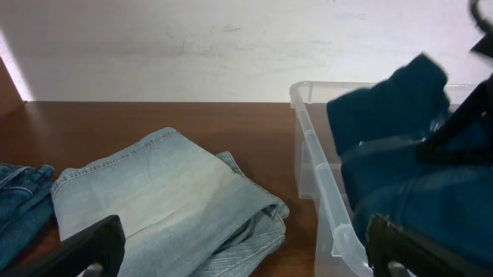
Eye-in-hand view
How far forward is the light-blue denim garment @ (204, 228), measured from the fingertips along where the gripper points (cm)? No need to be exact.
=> around 11 centimeters
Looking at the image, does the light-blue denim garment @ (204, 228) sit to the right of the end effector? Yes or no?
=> no
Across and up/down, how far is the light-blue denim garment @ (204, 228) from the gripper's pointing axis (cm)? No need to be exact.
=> left 4 centimeters / down 11 centimeters
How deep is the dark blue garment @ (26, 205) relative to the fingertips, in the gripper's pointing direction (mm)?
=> around 146 millimeters
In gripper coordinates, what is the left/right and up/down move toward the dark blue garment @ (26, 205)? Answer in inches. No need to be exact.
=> left 10 inches / down 5 inches
